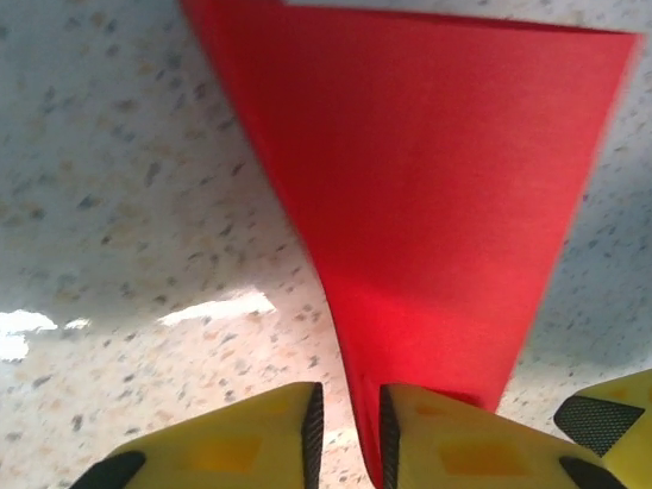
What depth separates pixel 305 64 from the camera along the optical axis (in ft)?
0.310

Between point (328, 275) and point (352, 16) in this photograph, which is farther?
point (328, 275)

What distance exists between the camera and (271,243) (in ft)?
0.369

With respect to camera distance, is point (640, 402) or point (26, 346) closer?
point (26, 346)

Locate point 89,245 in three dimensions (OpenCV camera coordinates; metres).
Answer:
(-0.048, 0.000, 0.097)

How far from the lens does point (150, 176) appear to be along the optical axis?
0.096 m

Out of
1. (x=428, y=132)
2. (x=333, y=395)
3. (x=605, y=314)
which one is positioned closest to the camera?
(x=428, y=132)

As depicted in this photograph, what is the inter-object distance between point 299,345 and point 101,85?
0.257ft

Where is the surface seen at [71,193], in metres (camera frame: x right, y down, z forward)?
(-0.049, -0.010, 0.092)

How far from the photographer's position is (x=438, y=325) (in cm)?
12.7

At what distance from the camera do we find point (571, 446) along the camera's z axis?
0.063 m

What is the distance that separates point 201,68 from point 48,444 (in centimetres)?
9.2

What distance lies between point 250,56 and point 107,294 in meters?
0.059

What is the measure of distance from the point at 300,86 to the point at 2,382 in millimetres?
89

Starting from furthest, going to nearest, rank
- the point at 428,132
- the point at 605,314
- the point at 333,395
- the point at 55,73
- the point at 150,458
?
the point at 605,314, the point at 333,395, the point at 428,132, the point at 55,73, the point at 150,458

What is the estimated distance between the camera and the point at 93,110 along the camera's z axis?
88 millimetres

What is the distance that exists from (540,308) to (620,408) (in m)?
0.039

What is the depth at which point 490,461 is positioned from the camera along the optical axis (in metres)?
0.067

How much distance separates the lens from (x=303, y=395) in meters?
0.081

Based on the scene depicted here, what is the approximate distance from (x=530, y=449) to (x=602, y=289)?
0.459 ft

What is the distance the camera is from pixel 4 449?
106mm

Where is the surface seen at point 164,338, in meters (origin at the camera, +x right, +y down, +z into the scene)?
(-0.038, 0.022, 0.111)

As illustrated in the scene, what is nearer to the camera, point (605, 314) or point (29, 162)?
point (29, 162)
